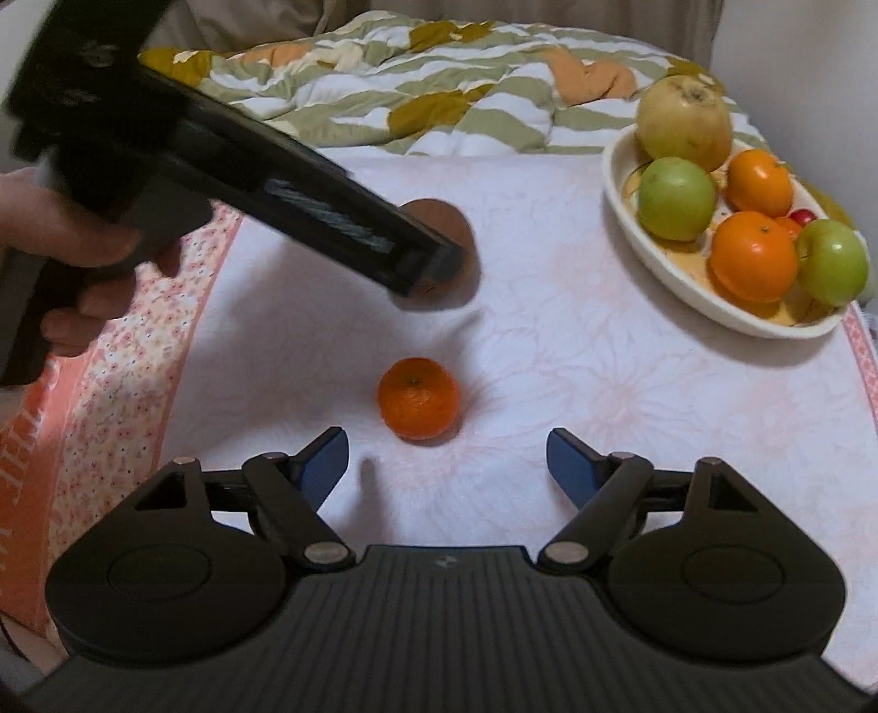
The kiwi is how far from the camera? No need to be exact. Estimated at 0.20 m.
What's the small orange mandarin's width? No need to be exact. 0.04 m, roughly.
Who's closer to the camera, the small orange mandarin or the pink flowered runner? It looks like the small orange mandarin is nearer.
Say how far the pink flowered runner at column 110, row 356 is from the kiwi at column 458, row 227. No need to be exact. The distance is about 0.26 m.
